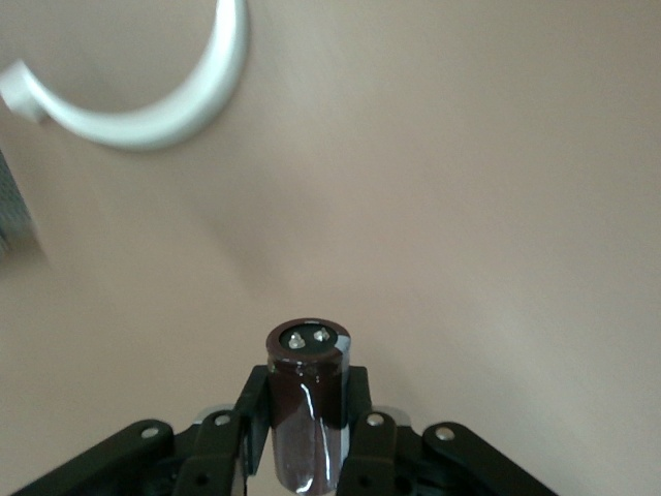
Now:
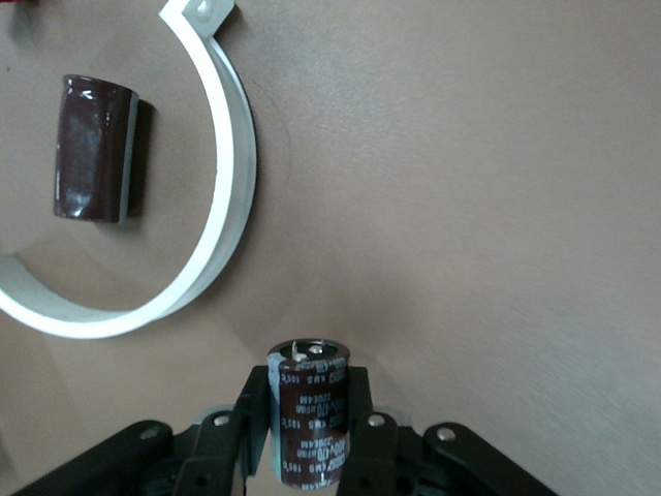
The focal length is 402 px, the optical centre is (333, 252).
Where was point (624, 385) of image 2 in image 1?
[459, 177]
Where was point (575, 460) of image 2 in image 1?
[431, 224]
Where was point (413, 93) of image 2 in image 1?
out of view
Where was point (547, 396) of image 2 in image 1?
[417, 185]
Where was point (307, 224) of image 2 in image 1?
[276, 72]
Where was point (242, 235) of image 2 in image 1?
[232, 77]
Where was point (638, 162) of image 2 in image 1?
[472, 43]
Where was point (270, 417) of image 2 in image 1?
on the gripper
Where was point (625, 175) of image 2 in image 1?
[465, 50]
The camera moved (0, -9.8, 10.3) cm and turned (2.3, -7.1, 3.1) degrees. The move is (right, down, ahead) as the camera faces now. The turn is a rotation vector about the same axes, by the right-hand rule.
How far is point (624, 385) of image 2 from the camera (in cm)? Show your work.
Match in image 1: (459, 177)
Lens distortion: small
With the camera's turn undone = (459, 177) rotated by (-2.3, 7.1, -3.1) degrees = (511, 182)
Shift in y = 182 − 385 = -203 px
Pixels from centre = 182 − 252 = -70 px
Depth = (focal length × move down − pixels from centre × move ahead) / shift = (402 × (-9.8) − (-70) × 10.3) / (-203) = (-3939.6 − (-721)) / (-203) = -3218.6 / (-203) = 15.9 cm
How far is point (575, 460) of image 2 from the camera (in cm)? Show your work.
Match in image 1: (431, 224)
Lens distortion: small
With the camera's turn undone = (431, 224) rotated by (-2.3, 7.1, -3.1) degrees = (484, 233)
Shift in y = 233 − 460 = -227 px
Pixels from centre = 233 − 252 = -19 px
Depth = (focal length × move down − pixels from centre × move ahead) / shift = (402 × (-9.8) − (-19) × 10.3) / (-227) = (-3939.6 − (-195.7)) / (-227) = -3743.9 / (-227) = 16.5 cm
